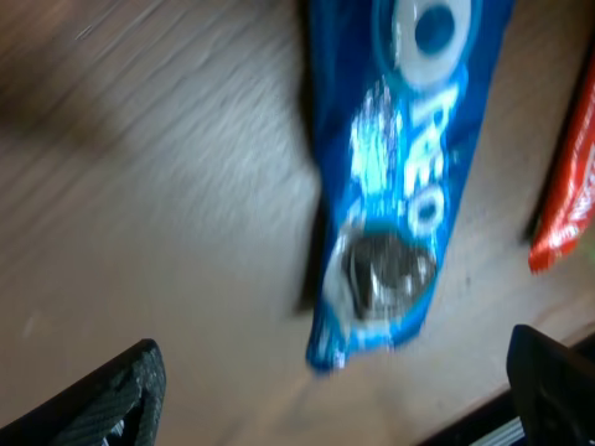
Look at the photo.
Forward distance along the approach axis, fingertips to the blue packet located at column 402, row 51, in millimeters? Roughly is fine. 29
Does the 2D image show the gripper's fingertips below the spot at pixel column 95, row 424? no
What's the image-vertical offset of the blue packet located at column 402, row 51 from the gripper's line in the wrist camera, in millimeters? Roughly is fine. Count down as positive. -68
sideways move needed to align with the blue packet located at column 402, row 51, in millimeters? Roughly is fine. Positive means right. 18
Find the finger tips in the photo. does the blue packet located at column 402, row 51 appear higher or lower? higher
